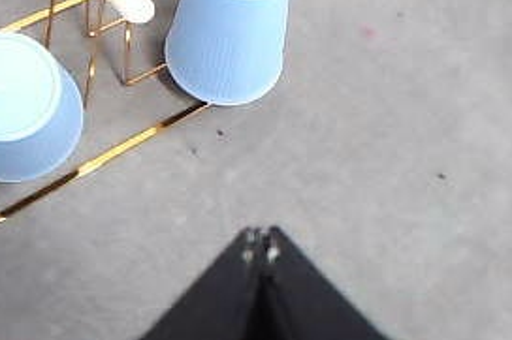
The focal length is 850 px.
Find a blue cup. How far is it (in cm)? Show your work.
Pixel: (223, 49)
Opposite edges: (178, 8), (285, 19)
Span in the image = √((285 - 178)² + (19 - 8)²) = 108 px
Actual span ≈ 6.7 cm
Distance = focal length · actual span / span in the image = 850 · 6.7 / 108 = 52.7 cm
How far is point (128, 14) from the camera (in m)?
0.482
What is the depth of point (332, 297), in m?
0.103
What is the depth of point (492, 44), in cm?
71.4
